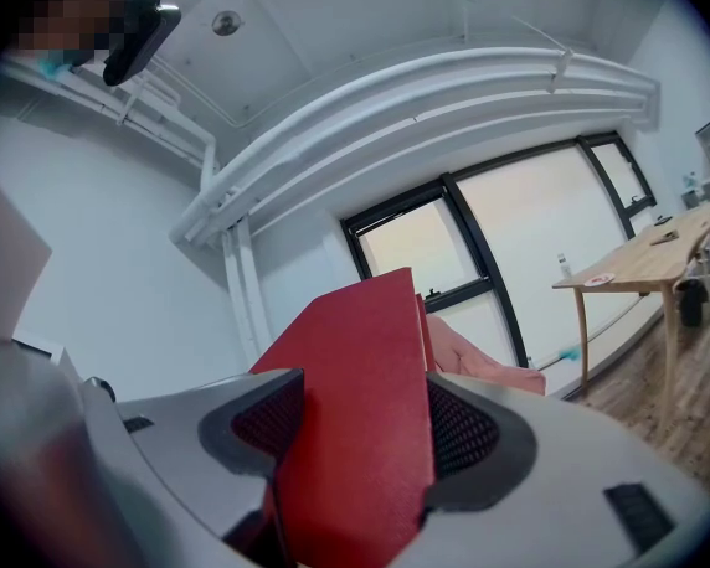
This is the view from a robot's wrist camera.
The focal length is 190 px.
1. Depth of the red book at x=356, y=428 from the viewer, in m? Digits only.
0.070
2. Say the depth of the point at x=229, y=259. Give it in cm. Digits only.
125.2
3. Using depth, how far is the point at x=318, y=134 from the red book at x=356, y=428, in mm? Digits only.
1259
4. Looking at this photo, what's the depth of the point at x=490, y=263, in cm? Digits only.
107.9
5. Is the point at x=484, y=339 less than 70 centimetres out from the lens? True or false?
False
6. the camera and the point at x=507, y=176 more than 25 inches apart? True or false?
True
